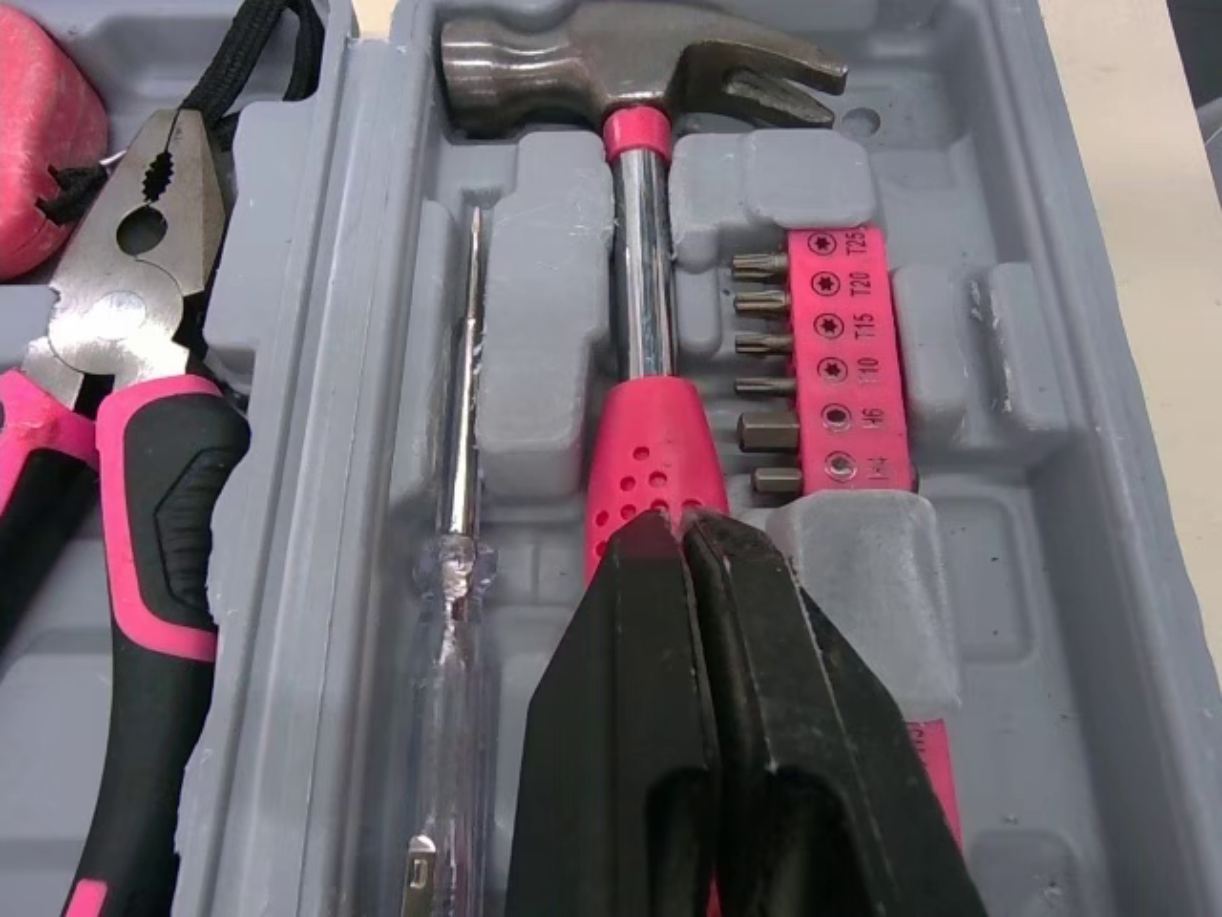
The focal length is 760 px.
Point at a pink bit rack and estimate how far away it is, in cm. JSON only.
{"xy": [812, 365], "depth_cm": 11.5}
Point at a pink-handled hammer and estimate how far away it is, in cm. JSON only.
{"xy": [640, 287], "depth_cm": 12.4}
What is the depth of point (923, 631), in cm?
10.1
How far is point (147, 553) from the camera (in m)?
0.11
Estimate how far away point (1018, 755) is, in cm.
10.8
